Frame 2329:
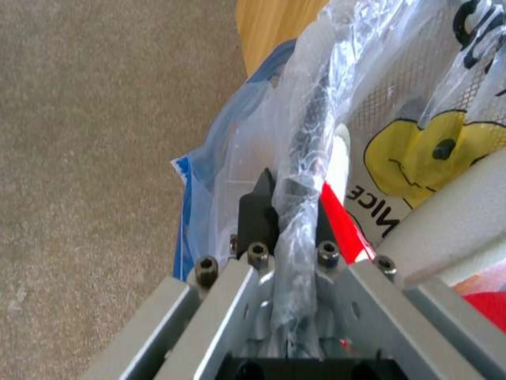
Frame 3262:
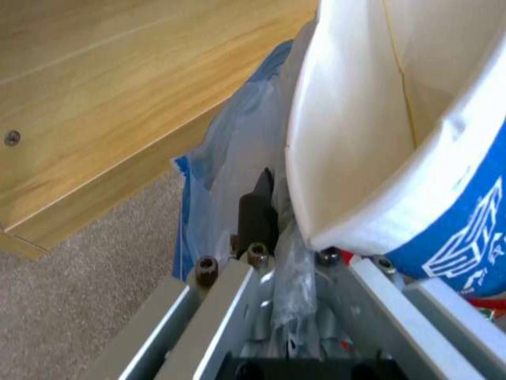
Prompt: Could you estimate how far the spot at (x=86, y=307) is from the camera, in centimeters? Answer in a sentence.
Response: Seen from the camera, the spot at (x=86, y=307) lies at a depth of 32.1 cm.

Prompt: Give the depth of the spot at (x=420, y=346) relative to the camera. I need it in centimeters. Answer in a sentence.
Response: The depth of the spot at (x=420, y=346) is 6.2 cm.

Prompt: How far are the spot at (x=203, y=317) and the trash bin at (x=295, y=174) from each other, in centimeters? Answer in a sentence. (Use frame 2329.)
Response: The segment joining the spot at (x=203, y=317) and the trash bin at (x=295, y=174) has a length of 6.4 cm.

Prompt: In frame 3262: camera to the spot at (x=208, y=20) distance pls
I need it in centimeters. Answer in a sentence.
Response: Looking through the camera, the spot at (x=208, y=20) is about 40.3 cm away.

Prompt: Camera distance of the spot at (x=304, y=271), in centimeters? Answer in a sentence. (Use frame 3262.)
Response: The range from the camera to the spot at (x=304, y=271) is 9.7 cm.

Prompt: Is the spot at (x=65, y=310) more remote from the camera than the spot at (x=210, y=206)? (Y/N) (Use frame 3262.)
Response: Y.

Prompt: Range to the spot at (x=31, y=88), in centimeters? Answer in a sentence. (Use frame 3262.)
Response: From the lens, the spot at (x=31, y=88) is about 29.6 cm away.

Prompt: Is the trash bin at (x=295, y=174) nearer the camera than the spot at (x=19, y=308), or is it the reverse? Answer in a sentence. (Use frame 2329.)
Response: For the trash bin at (x=295, y=174) versus the spot at (x=19, y=308), closer to the camera is the trash bin at (x=295, y=174).

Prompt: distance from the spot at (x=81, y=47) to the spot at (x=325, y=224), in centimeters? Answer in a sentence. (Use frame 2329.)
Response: A straight line from the spot at (x=81, y=47) to the spot at (x=325, y=224) would be 53.7 cm long.

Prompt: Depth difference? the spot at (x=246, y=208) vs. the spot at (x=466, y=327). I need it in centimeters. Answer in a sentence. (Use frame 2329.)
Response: Taking the spot at (x=466, y=327) as the reference, the spot at (x=246, y=208) is farther away by 5.2 cm.

